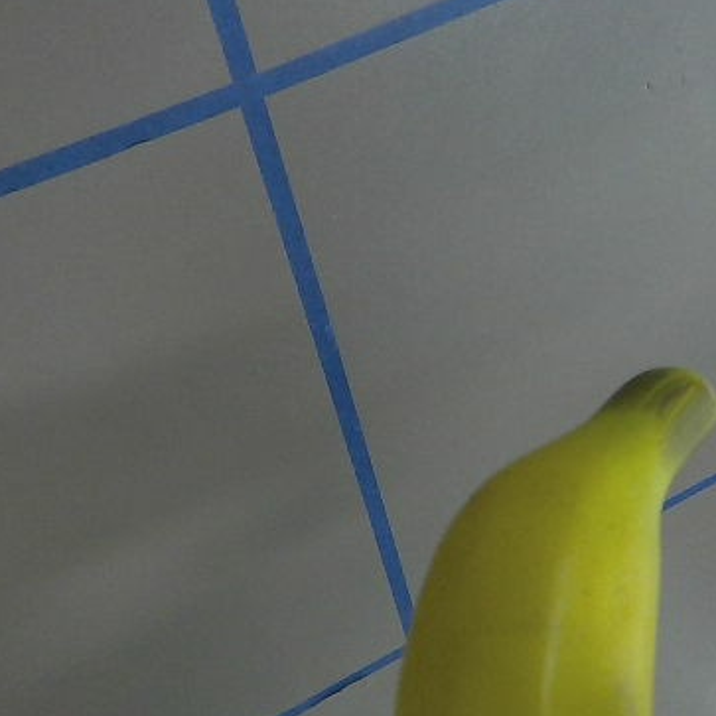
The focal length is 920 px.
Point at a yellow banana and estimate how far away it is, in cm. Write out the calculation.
Location: (531, 642)
Endpoints: (448, 533), (658, 577)
Size in the image = sqrt((658 - 448)^2 + (577 - 533)^2) = 215 px
Physical size ≈ 3.5 cm
Distance = focal length * physical size / size in the image = 920 * 3.5 / 215 = 15.0 cm
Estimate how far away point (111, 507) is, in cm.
42.3
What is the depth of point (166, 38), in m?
0.327
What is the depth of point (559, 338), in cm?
49.6
